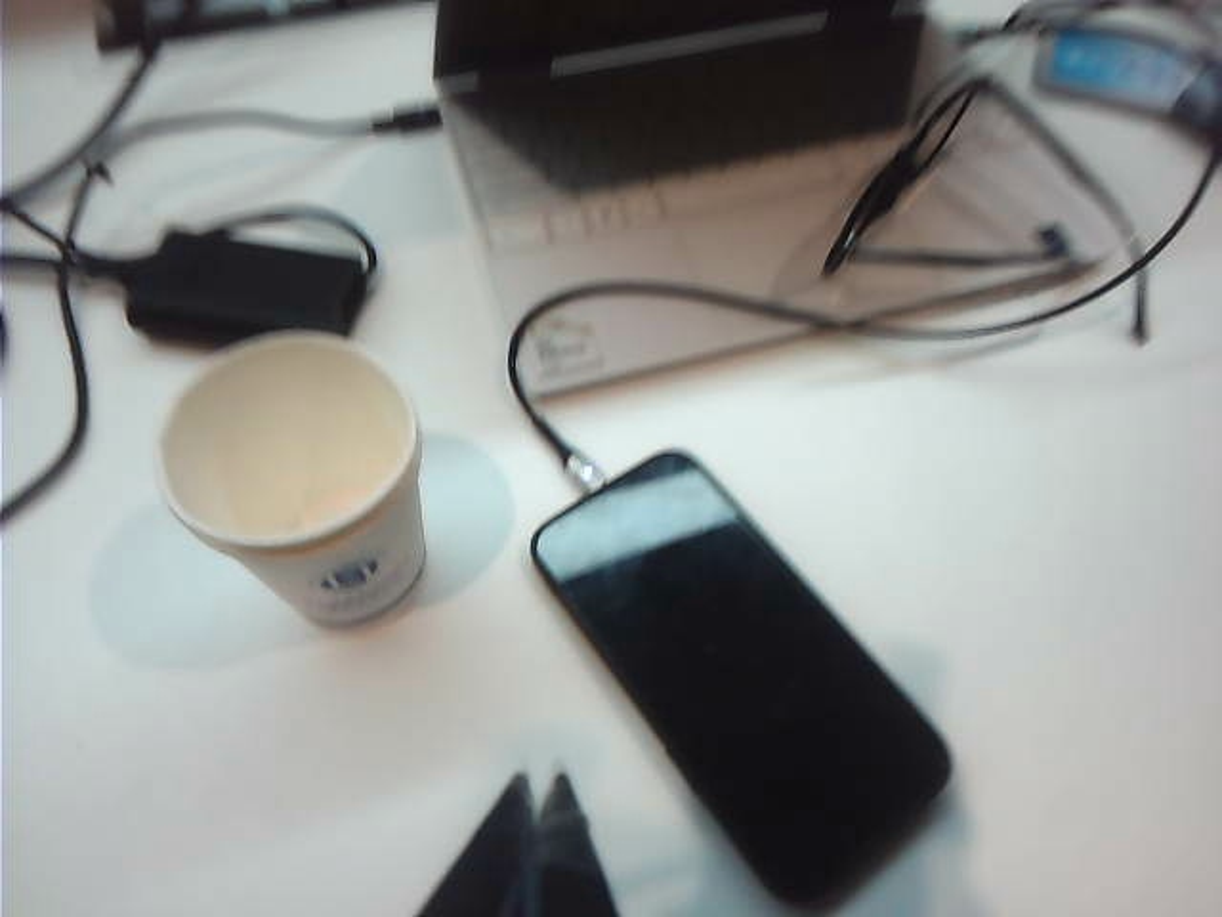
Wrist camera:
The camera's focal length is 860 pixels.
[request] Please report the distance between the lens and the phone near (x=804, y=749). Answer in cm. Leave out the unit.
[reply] 30.2
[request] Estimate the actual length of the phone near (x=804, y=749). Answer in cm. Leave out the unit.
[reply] 16.5
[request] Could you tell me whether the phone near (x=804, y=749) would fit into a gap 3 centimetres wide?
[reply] no
